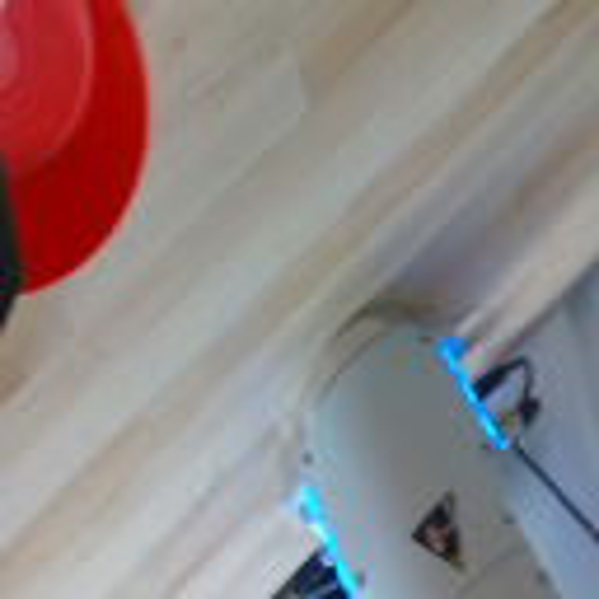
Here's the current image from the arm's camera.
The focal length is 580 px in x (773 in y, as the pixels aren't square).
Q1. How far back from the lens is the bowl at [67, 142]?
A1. ~27.9 cm

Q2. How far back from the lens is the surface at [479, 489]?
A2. ~41.5 cm

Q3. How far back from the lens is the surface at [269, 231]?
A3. ~37.4 cm

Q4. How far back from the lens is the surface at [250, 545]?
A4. ~55.6 cm

